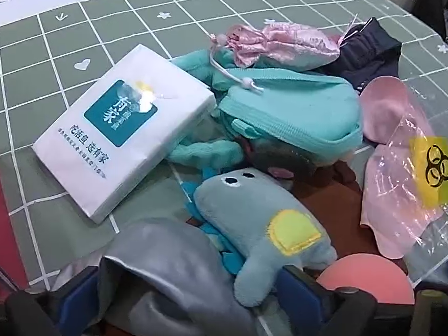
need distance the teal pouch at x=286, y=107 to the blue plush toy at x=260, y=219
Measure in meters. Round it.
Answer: 0.08 meters
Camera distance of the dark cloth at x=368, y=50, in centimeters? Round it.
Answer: 27 centimeters
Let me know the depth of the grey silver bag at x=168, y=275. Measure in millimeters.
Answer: 120 millimeters
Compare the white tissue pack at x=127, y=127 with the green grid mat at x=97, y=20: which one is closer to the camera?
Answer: The white tissue pack
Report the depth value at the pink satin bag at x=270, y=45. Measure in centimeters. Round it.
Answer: 23 centimeters
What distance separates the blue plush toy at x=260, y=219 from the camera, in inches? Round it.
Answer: 7 inches
